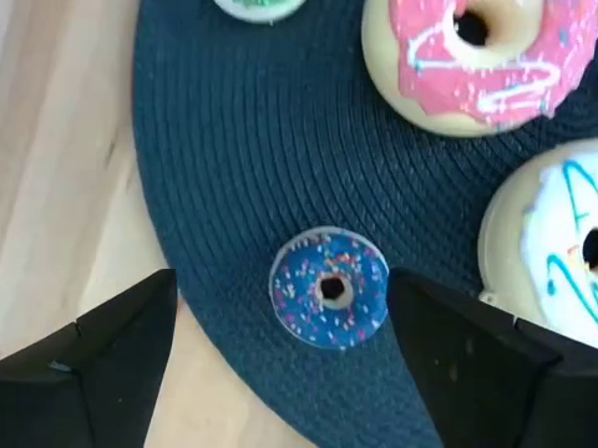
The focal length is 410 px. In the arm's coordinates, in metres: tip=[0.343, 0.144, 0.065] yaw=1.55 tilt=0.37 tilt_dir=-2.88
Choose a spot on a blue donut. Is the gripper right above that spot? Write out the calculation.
Blue donut: pixel (329, 286)
Spot straight below the gripper: (293, 268)
Error right in the image ≈ 0.015 m
Error up in the image ≈ -0.009 m
Image right, in the arm's axes = (cos(yaw), sin(yaw)) = (cos(1.55), sin(1.55)) = (0.021, 1.000)
Image up, in the arm's axes = (-sin(yaw), cos(yaw)) = (-1.000, 0.021)
Move = error right · image right + error up · image up = 0.015 · (0.021, 1.000) + (-0.009) · (-1.000, 0.021) = (0.009, 0.015) m
Target = tip + move = (0.343, 0.144) + (0.009, 0.015) = (0.352, 0.159) m
Length of the move = √(0.009² + 0.015²) = 0.017 m
Lined up (within 0.02 m)? 0.017 < 0.02, so yes
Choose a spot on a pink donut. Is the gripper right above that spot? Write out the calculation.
Pink donut: pixel (480, 56)
Spot straight below the gripper: (293, 268)
Error right in the image ≈ 0.067 m
Error up in the image ≈ 0.079 m
Image right, in the arm's axes = (cos(yaw), sin(yaw)) = (cos(1.55), sin(1.55)) = (0.021, 1.000)
Image up, in the arm's axes = (-sin(yaw), cos(yaw)) = (-1.000, 0.021)
Move = error right · image right + error up · image up = 0.067 · (0.021, 1.000) + 0.079 · (-1.000, 0.021) = (-0.078, 0.069) m
Target = tip + move = (0.343, 0.144) + (-0.078, 0.069) = (0.265, 0.213) m
Length of the move = √((-0.078)² + 0.069²) = 0.104 m
Lined up (within 0.02 m)? 0.104 ≥ 0.02, so no
